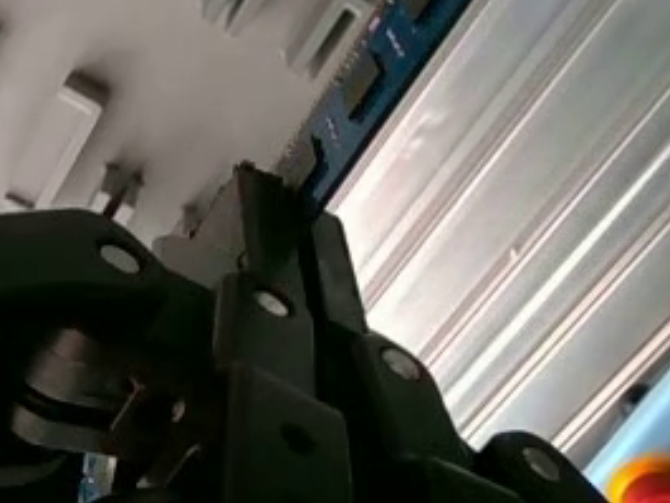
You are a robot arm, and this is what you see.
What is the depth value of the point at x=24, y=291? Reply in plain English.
The distance between the lens and the point at x=24, y=291 is 102 millimeters.

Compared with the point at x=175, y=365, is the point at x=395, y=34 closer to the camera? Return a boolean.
False

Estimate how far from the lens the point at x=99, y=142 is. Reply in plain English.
The photo places the point at x=99, y=142 at a depth of 390 millimeters.

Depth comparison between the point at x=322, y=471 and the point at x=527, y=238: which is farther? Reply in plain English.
Between the point at x=527, y=238 and the point at x=322, y=471, the one that lies farther from the camera is the point at x=527, y=238.

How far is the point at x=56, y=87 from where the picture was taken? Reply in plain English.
The point at x=56, y=87 has a depth from the camera of 378 millimeters.

